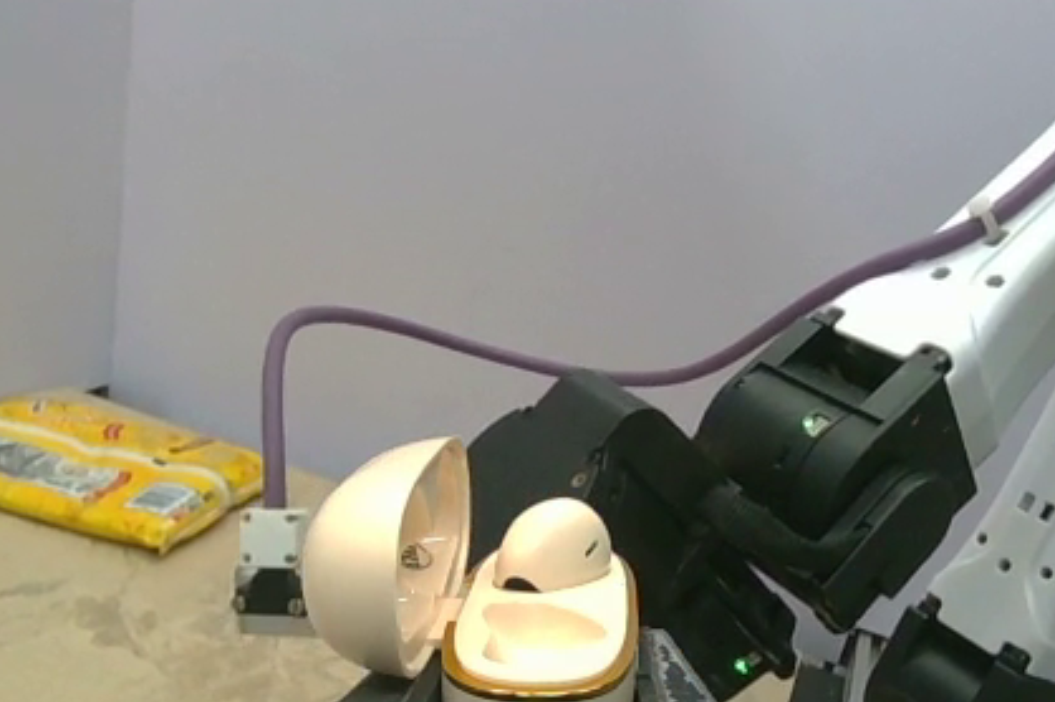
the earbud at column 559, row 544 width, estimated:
14 mm
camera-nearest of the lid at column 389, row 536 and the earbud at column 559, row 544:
the lid
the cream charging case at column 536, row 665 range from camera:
109 mm
